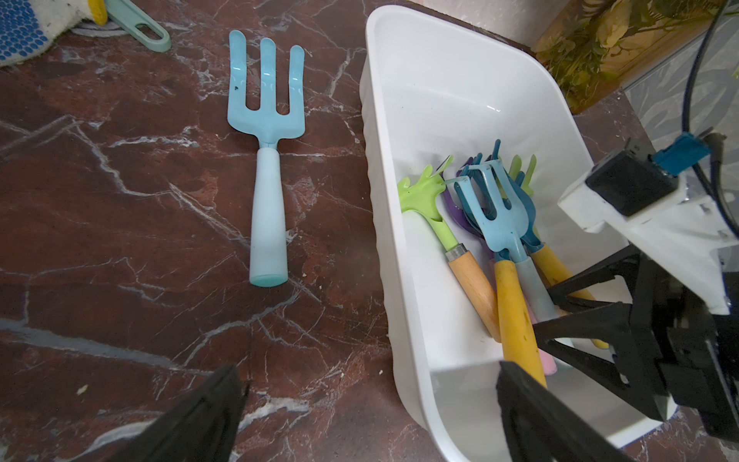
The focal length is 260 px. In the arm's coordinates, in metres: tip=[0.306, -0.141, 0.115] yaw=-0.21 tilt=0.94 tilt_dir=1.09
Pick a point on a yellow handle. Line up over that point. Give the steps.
Yellow handle: pixel (517, 331)
Where the gripper would land: (316, 365)
Offset right in the image ≈ 0.145 m
Offset up in the image ≈ 0.023 m
Image right, in the arm's axes = (cos(yaw), sin(yaw)) = (cos(-0.21), sin(-0.21)) = (0.978, -0.208)
Image up, in the arm's axes = (-sin(yaw), cos(yaw)) = (0.208, 0.978)
Move = offset right × image right + offset up × image up = 0.145 × (0.978, -0.208) + 0.023 × (0.208, 0.978) = (0.147, -0.008) m
Goal = tip + move = (0.306, -0.141) + (0.147, -0.008) = (0.453, -0.149) m
Distance to move = √(0.147² + (-0.008)²) = 0.147 m
Lined up before the move (within 0.02 m)? 0.147 ≥ 0.02, so no
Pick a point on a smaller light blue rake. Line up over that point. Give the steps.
Smaller light blue rake: pixel (270, 126)
Where the gripper would land: (316, 365)
Offset right in the image ≈ -0.058 m
Offset up in the image ≈ 0.178 m
Image right, in the arm's axes = (cos(yaw), sin(yaw)) = (cos(-0.21), sin(-0.21)) = (0.978, -0.208)
Image up, in the arm's axes = (-sin(yaw), cos(yaw)) = (0.208, 0.978)
Move = offset right × image right + offset up × image up = -0.058 × (0.978, -0.208) + 0.178 × (0.208, 0.978) = (-0.020, 0.186) m
Goal = tip + move = (0.306, -0.141) + (-0.020, 0.186) = (0.286, 0.045) m
Distance to move = √((-0.020)² + 0.186²) = 0.187 m
Lined up before the move (within 0.02 m)? 0.187 ≥ 0.02, so no
